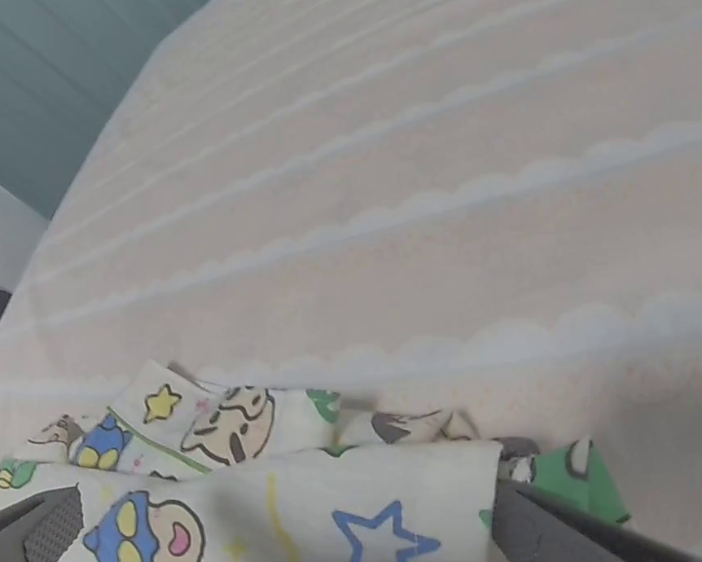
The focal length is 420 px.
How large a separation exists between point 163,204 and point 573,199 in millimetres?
328

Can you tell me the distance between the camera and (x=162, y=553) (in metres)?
0.11

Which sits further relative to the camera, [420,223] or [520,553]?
[420,223]

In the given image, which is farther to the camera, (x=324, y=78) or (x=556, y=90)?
(x=324, y=78)

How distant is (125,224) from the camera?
385mm

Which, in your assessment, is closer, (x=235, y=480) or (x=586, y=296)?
(x=235, y=480)

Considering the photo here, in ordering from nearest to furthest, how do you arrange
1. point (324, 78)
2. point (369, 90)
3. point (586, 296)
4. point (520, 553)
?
point (520, 553), point (586, 296), point (369, 90), point (324, 78)

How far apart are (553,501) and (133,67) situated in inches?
66.43

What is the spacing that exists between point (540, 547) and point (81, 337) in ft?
1.16

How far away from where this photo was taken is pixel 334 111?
0.29 m

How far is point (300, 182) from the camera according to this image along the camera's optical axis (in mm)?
264

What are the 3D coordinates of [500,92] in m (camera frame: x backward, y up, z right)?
(-0.220, 0.102, 0.085)

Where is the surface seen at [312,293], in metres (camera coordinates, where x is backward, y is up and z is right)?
(-0.206, -0.006, -0.019)

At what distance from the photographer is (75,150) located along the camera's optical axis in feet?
5.12

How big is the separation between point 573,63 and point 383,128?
0.375 ft

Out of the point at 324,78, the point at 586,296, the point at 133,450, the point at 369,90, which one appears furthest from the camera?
the point at 324,78

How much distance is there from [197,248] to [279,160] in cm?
8.7

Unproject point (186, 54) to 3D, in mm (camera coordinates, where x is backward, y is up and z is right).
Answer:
(-694, 430, -295)

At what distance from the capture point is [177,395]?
199 mm

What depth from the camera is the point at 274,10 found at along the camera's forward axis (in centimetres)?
54.5

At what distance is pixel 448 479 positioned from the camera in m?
0.10

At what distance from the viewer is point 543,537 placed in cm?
7.2

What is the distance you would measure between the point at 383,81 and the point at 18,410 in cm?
41.8
